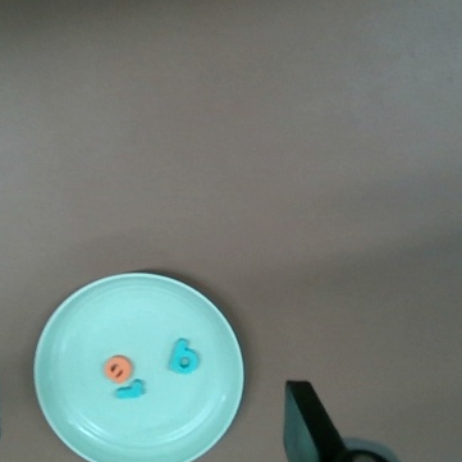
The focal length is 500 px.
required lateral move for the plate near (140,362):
Left.
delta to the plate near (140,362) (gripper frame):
Left 2.4 cm / down 12.7 cm / forward 31.5 cm.
